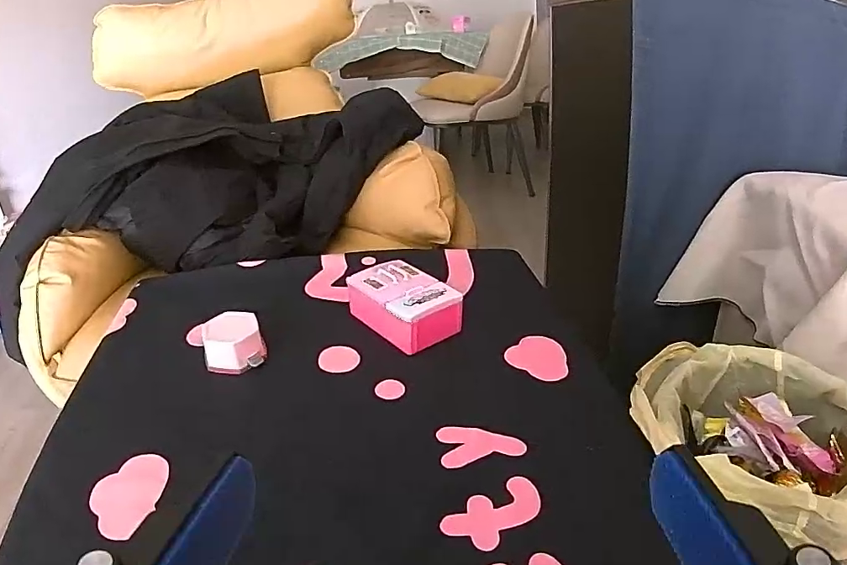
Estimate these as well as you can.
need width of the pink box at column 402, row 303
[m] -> about 0.082 meters
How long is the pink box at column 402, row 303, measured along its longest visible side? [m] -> about 0.126 meters
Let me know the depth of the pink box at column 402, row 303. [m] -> about 0.500 meters
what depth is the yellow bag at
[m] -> about 0.465 meters
